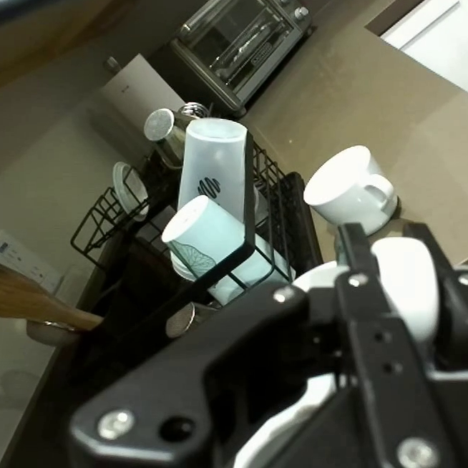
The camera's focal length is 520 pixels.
> How far is the white handle at 376,182 from me, looking through this camera, in cm? No need to be exact.
Approximately 54 cm.
> Is the cup at 351,195 small enough across to fit a 3.7 cm opening?
No.
> depth of the cup at 351,195
Report lengths in cm. No need to be exact.
Approximately 55 cm.
